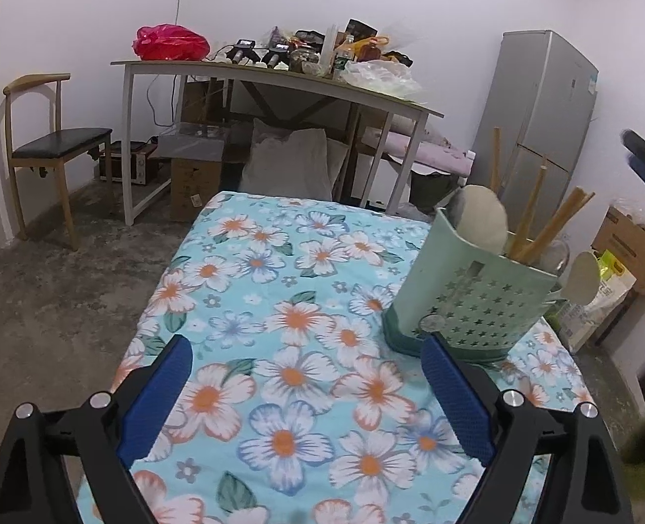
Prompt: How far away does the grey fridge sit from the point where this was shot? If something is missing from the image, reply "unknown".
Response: around 1.376 m

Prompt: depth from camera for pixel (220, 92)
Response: around 1.684 m

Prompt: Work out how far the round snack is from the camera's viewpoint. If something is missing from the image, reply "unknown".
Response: unknown

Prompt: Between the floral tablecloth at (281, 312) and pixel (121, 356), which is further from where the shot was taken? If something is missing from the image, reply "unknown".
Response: pixel (121, 356)

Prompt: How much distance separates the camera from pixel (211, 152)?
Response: around 1.139 m

